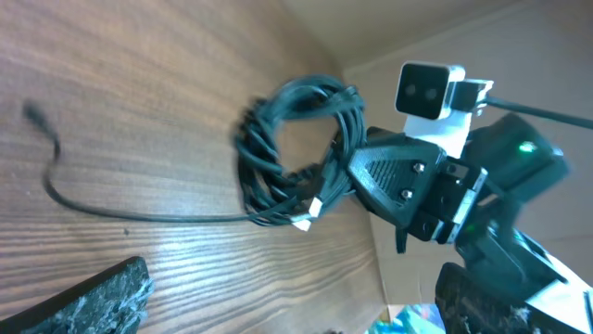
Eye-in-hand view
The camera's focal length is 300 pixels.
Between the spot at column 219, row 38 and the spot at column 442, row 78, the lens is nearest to the spot at column 442, row 78.
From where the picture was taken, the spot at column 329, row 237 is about 25.9 in away.
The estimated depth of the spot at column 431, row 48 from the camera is 36.1 in.
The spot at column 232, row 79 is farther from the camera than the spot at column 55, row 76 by 8.7 in.
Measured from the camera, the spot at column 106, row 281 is 2.9 in away.
